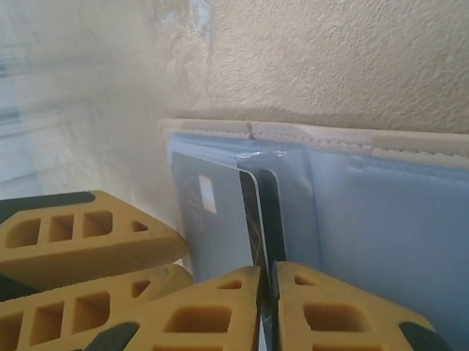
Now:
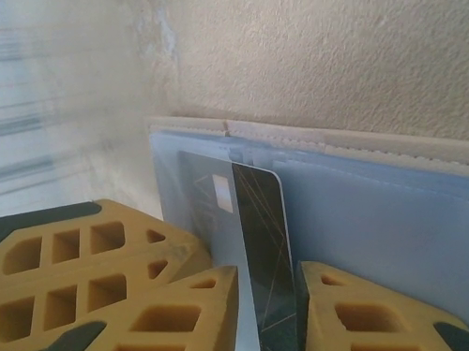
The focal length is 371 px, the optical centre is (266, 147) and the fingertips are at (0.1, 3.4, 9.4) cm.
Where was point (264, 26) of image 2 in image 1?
[354, 23]
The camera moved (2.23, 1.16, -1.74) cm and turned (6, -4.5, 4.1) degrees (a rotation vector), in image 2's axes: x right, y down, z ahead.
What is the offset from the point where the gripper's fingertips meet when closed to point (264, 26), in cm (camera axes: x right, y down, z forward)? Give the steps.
Same point in image 1: (354, 23)
Lens distortion: small
Without the rotation = (354, 23) rotated by (-6, 4.5, -4.1) degrees = (375, 56)
Disparity in x = 375 - 264 = 111 px
Pixels from centre = 375 - 266 = 109 px
Depth = (focal length * move right - pixels from centre * move ahead) / disparity = (371 * 2.23 - 109 * (-1.74)) / 111 = (827.33 - (-189.66)) / 111 = 1016.99 / 111 = 9.2 cm
Right of the camera = (x - centre x) * depth / focal length = (264 - 266) * 9.2 / 371 = 0.0 cm
Down from the camera = (y - centre y) * depth / focal length = (26 - 147) * 9.2 / 371 = -3.0 cm
From the fingertips = (right, down, depth) - fingertips = (0.0, -3.0, 9.2) - (0.1, 3.4, 9.4) = (-0.1, -6.4, -0.2) cm
Between the fingers? no
